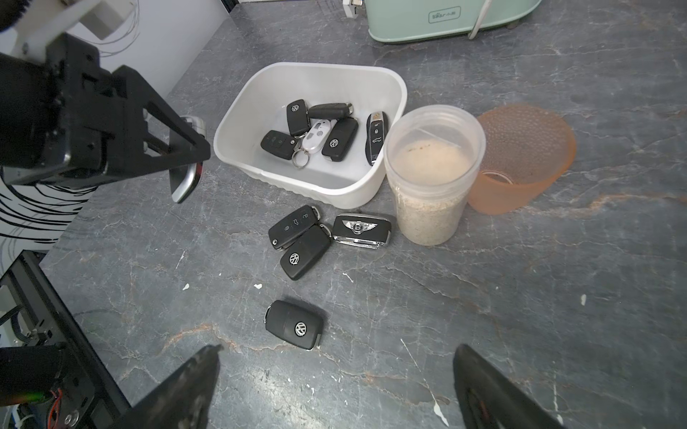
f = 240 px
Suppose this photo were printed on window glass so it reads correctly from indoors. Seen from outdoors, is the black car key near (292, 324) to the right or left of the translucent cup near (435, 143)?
right
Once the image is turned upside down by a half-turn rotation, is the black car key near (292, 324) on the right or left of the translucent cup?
right
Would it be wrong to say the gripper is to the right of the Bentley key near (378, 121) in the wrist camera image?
yes
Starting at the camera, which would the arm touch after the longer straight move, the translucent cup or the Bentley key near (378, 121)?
the Bentley key
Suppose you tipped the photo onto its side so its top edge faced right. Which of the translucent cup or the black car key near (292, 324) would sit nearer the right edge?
the translucent cup
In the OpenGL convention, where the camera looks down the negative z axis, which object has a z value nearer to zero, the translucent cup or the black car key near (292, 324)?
the translucent cup
